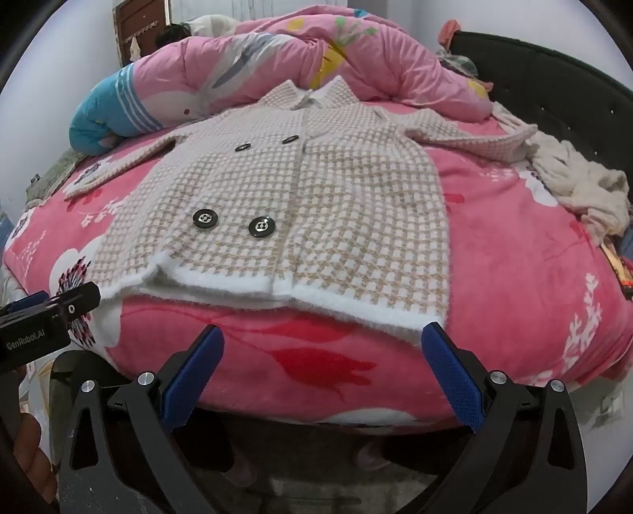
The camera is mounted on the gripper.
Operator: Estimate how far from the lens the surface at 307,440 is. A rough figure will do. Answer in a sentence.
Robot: The surface at 307,440 appears at a camera distance of 56 cm.
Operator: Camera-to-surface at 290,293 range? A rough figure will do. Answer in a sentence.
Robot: Seen from the camera, the surface at 290,293 lies at a depth of 17 cm.
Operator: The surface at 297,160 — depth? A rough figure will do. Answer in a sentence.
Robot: The distance from the camera to the surface at 297,160 comes out to 26 cm.
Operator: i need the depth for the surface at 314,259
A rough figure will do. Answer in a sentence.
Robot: The distance from the camera to the surface at 314,259 comes out to 19 cm.
